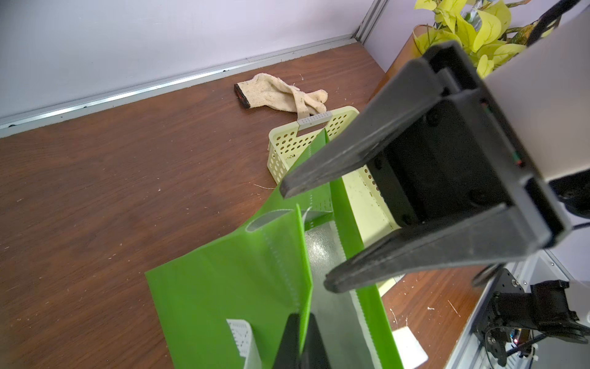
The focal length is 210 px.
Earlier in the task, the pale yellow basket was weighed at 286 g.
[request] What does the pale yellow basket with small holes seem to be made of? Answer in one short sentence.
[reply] It seems to be made of plastic.
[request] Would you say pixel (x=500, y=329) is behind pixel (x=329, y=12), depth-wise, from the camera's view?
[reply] no
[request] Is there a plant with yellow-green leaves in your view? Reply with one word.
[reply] Yes
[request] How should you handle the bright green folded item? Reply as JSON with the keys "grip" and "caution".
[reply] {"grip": "pinch one thin edge gently between the fingers", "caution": "avoid squeezing hard or pulling sharply, as the thin sheet could bend or crease"}
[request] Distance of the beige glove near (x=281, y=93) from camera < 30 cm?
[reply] no
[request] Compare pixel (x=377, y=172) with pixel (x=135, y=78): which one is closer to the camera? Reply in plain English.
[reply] In the comparison between pixel (x=377, y=172) and pixel (x=135, y=78), the closer to the camera is pixel (x=377, y=172).
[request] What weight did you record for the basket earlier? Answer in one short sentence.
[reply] The basket's recorded weight was 286 g.
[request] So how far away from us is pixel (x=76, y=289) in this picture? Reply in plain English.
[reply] The distance between the camera and pixel (x=76, y=289) comes out to 26.9 cm.
